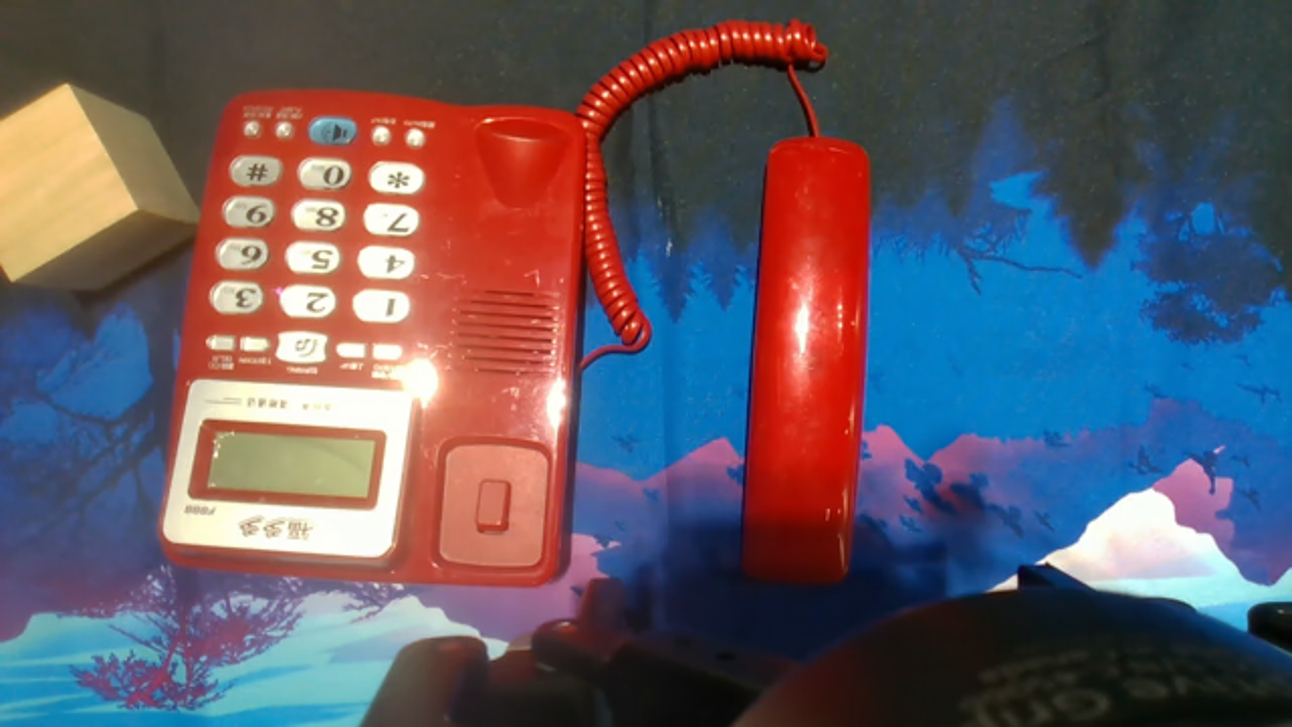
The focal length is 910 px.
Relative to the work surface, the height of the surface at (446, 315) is 43 millimetres.
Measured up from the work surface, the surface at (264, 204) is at 36 millimetres.
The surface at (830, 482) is 31 millimetres above the work surface.
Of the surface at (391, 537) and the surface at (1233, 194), the surface at (391, 537) is higher.
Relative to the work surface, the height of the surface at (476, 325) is 42 millimetres.
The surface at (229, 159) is 30 millimetres above the work surface.
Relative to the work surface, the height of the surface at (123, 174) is 53 millimetres.
